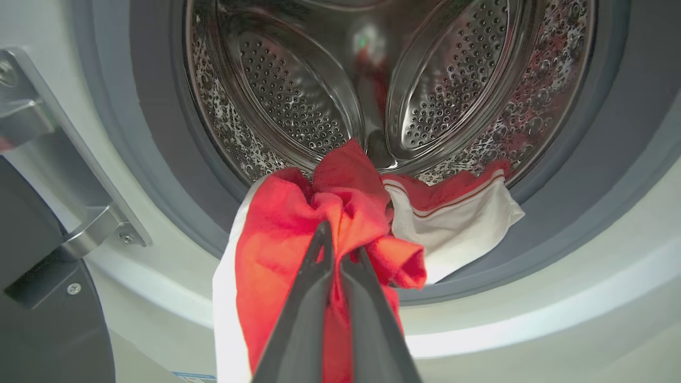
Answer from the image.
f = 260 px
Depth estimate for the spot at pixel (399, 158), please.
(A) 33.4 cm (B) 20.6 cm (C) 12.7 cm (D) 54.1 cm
D
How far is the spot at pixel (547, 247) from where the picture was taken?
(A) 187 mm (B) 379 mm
A
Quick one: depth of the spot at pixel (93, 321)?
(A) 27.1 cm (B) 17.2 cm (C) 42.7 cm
B
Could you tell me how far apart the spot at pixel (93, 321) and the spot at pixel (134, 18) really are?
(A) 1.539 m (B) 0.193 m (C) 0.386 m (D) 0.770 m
B
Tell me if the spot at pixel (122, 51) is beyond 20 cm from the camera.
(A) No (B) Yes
A
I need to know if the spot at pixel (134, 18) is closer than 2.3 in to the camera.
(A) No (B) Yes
A
